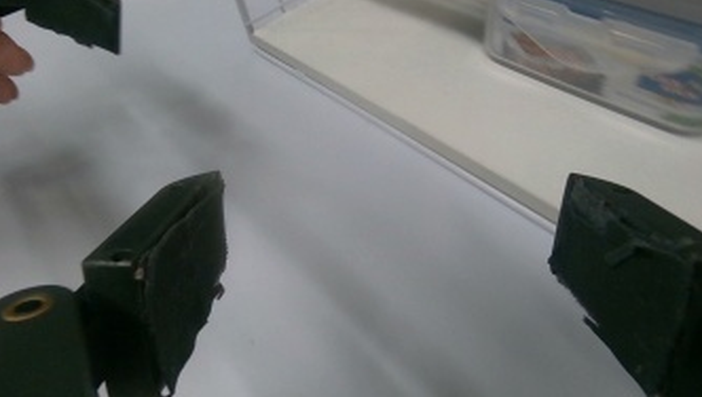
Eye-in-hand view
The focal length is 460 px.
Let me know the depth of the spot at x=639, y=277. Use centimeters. 7.5 cm
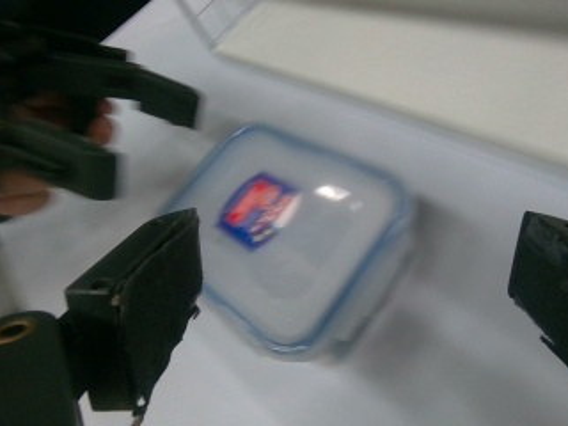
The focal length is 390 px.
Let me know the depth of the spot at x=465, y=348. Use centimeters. 16.2 cm
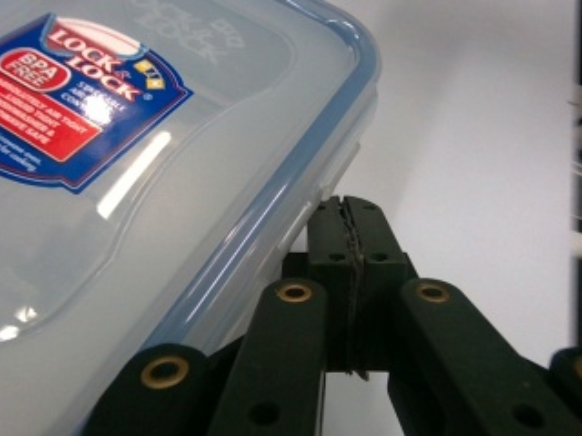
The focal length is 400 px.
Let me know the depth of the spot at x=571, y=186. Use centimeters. 15.7 cm
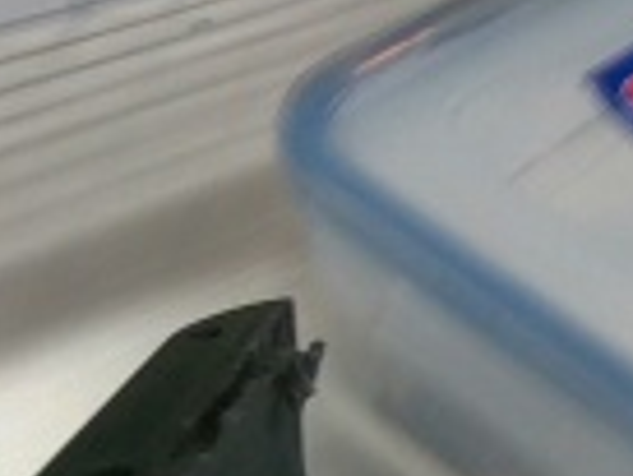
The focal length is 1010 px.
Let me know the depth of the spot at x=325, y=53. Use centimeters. 23.5 cm
